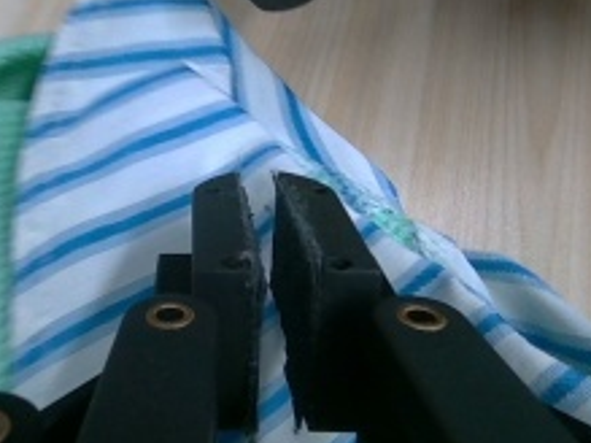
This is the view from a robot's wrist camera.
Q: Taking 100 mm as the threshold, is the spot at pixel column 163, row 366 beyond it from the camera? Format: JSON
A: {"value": false}
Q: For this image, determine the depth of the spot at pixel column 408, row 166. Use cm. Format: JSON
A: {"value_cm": 17.2}
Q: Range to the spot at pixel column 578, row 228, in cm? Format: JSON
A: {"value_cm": 18.1}
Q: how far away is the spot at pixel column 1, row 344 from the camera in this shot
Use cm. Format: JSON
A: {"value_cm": 8.2}
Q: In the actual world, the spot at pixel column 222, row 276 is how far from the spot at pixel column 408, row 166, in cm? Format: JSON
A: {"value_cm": 10.6}
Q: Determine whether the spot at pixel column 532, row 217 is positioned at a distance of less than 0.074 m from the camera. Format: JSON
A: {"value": false}
